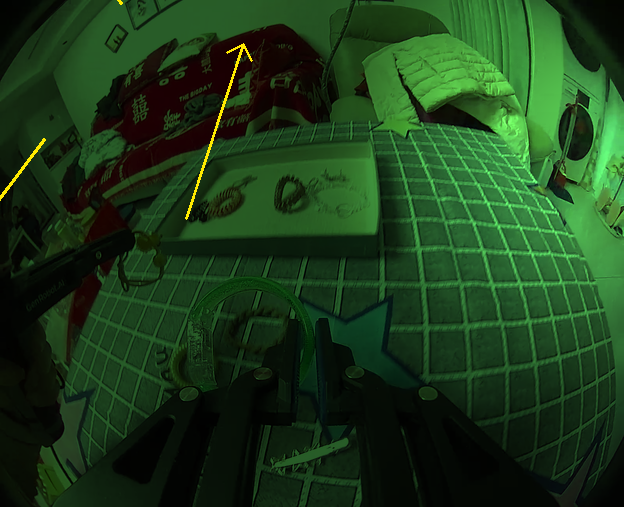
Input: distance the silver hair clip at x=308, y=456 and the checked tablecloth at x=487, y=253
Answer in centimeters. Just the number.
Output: 26
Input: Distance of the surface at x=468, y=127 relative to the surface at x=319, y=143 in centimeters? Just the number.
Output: 57
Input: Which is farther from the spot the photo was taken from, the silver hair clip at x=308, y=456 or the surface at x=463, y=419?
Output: silver hair clip at x=308, y=456
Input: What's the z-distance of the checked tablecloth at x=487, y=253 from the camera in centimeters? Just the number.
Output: 21
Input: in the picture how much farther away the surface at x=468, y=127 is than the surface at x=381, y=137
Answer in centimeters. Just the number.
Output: 13
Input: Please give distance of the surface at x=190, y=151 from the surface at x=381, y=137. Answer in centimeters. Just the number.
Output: 109
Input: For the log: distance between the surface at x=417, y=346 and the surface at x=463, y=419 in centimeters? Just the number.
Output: 14
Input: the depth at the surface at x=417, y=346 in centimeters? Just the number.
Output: 17
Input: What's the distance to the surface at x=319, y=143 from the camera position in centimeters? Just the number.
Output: 35
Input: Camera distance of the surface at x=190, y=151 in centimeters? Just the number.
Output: 108
